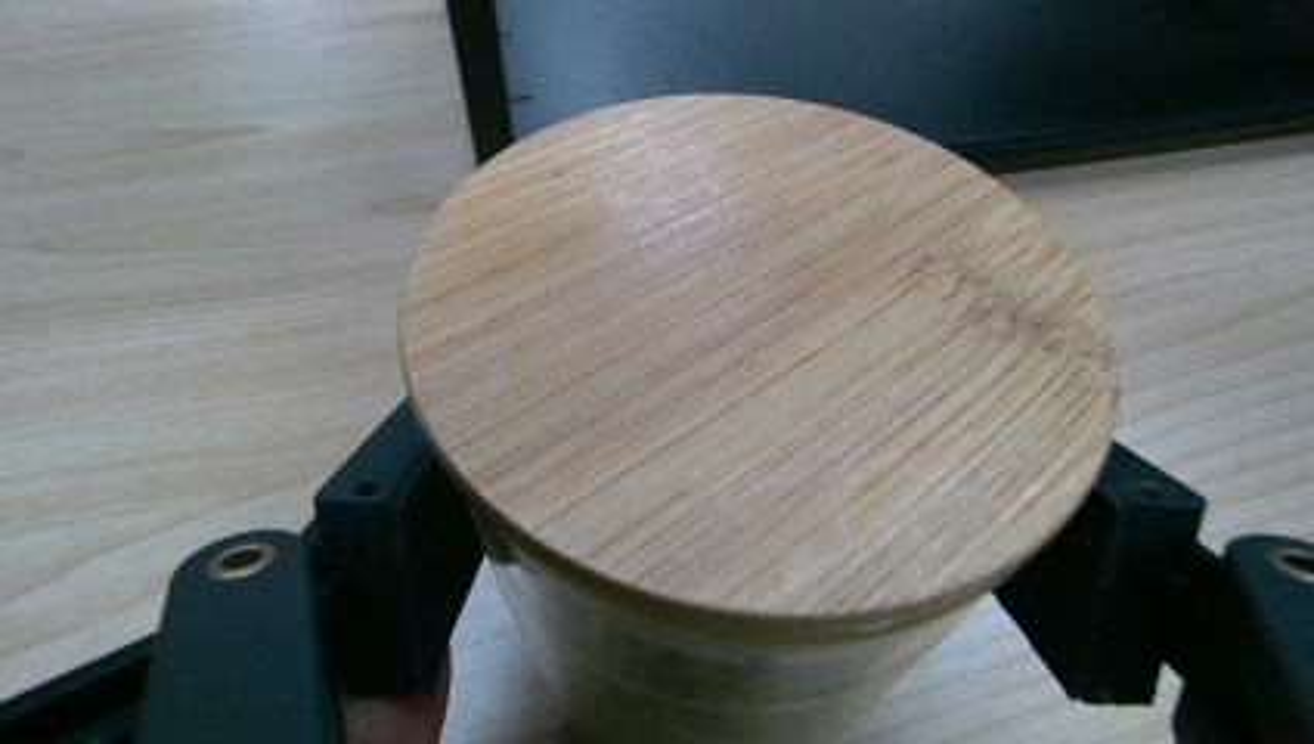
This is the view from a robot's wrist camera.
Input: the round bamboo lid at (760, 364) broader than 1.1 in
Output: yes
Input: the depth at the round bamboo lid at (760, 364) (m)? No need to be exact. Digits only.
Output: 0.06
